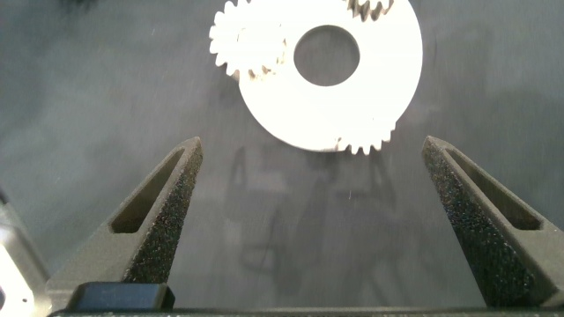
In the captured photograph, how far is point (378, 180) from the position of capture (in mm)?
219

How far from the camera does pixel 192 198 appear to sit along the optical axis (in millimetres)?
236

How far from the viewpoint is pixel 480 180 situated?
0.098 m

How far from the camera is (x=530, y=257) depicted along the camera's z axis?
68 mm

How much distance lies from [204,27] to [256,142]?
0.100m

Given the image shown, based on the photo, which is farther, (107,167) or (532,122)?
(107,167)

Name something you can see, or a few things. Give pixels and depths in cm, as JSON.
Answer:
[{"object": "plate", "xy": [370, 97], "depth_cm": 20.1}]

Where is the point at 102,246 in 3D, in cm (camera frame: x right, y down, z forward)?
(-4.7, 2.2, 7.2)

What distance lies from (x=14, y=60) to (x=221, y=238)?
234 millimetres

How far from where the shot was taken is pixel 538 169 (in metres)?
0.207

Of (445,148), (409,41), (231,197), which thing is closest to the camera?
(445,148)

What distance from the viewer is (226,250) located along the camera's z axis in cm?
23.5

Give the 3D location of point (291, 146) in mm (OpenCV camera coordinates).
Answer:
(4, -10, 224)

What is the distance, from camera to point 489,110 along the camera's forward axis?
20.8 centimetres

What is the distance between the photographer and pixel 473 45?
207mm

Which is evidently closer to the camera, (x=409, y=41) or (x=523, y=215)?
(x=523, y=215)

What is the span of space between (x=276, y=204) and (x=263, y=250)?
1.54 inches

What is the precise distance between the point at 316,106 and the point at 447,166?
11.9cm
